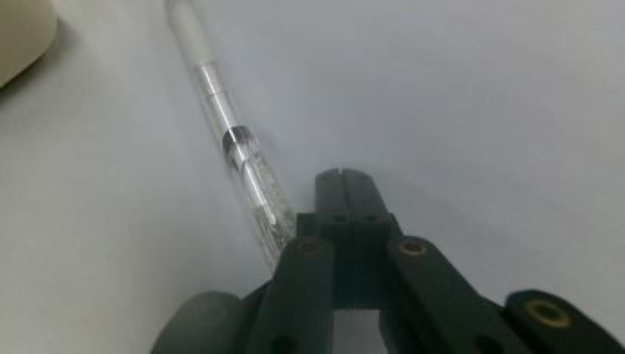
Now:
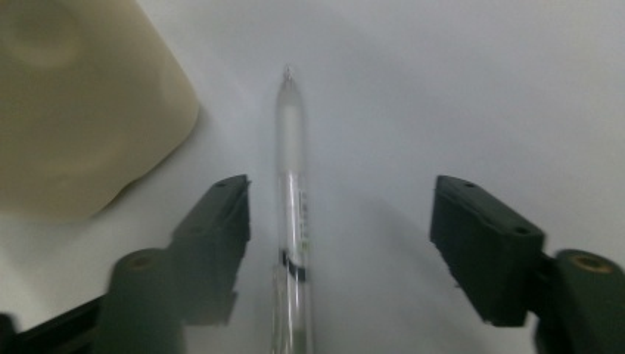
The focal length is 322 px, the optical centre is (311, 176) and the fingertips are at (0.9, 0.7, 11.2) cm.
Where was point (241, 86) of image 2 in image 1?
[116, 2]
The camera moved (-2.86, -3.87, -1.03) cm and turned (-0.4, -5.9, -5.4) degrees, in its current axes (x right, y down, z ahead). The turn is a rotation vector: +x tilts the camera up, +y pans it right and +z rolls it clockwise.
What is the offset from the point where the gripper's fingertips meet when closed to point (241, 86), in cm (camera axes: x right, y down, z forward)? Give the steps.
Match in image 1: (116, 2)
Lens distortion: small
Without the rotation = (116, 2) rotated by (0.4, 5.9, 5.4) degrees = (174, -7)
Parallax in y = -7 - 86 = -93 px
Pixels from centre = -7 - 176 = -183 px
Depth = (focal length · move down - pixels from centre · move ahead) / parallax = (322 · (-3.87) - (-183) · (-1.03)) / (-93) = (-1246.14 - 188.49) / (-93) = -1434.63 / (-93) = 15.4 cm
Right of the camera = (x - centre x) · depth / focal length = (241 - 311) · 15.4 / 322 = -3.3 cm
Down from the camera = (y - centre y) · depth / focal length = (86 - 176) · 15.4 / 322 = -4.3 cm
Offset = (right, down, depth) - fingertips = (-3.3, -4.3, 15.4) - (0.9, 0.7, 11.2) = (-4.2, -5.0, 4.2) cm
Would the fingertips close on that exact spot? no
